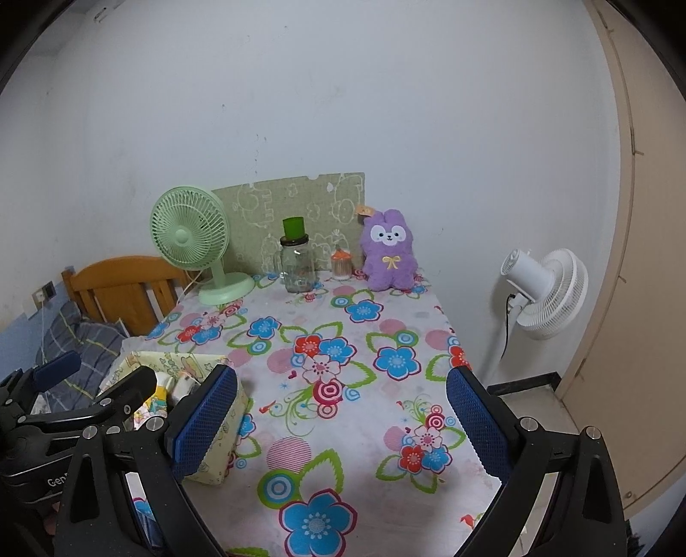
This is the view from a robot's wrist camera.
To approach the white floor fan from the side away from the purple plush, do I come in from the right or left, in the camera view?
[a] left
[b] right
[b]
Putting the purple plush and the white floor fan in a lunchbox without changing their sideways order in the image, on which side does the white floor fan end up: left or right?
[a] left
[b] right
[b]
